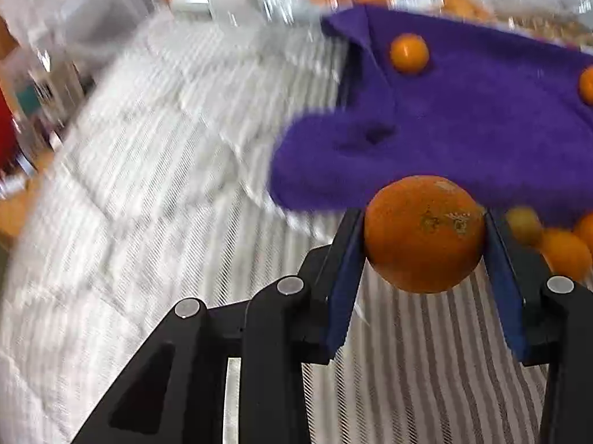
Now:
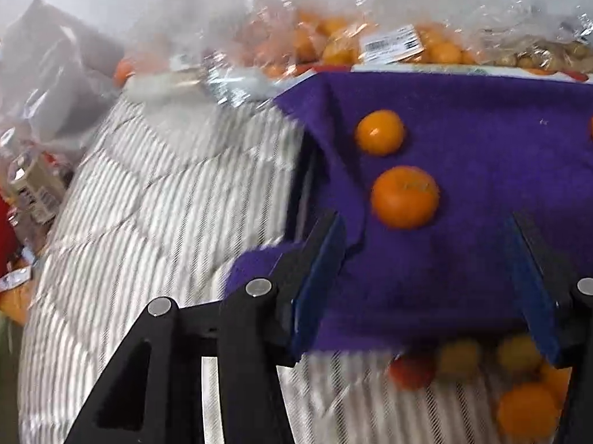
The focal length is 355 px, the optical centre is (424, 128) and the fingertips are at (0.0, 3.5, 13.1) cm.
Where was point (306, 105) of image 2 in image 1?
[349, 21]
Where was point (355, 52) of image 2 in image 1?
out of view
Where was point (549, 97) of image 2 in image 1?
[547, 55]
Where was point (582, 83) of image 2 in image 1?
[575, 50]
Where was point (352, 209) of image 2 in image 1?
[385, 103]
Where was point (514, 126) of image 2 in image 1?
[516, 72]
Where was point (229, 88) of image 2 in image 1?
[277, 5]
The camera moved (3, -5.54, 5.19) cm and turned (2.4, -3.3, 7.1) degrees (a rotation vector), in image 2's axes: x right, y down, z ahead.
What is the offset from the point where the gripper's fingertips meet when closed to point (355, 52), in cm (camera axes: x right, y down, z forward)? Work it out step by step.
Match in image 1: out of view, so can't triangulate
Depth ~ 34.2 cm
Right of the camera ~ -6.8 cm
Down from the camera ~ -7.5 cm
Offset = (right, down, depth) - fingertips = (-6.8, -7.5, 34.2) - (0.0, 3.5, 13.1) = (-6.8, -11.0, 21.1) cm
Is that point where the fingertips would close? no
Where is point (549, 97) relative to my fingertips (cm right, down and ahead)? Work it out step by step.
Match in image 1: (547, 55)
Lens distortion: too large to triangulate
Depth ~ 31.6 cm
Right of the camera ~ 11.7 cm
Down from the camera ~ -2.8 cm
Offset = (right, down, depth) - fingertips = (11.7, -2.8, 31.6) - (0.0, 3.5, 13.1) = (11.7, -6.3, 18.5) cm
Is that point where the fingertips would close? no
